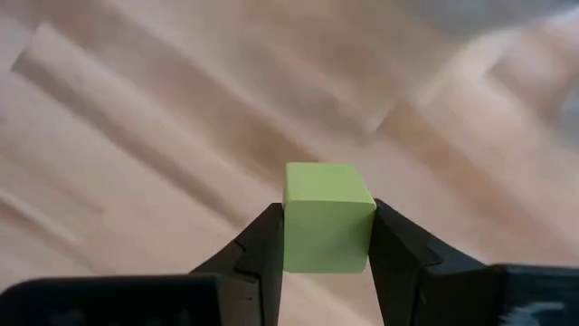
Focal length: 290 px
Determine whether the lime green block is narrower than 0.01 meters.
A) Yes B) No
B
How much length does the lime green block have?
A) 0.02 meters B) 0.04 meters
B
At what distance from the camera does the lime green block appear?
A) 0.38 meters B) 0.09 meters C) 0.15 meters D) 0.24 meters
B
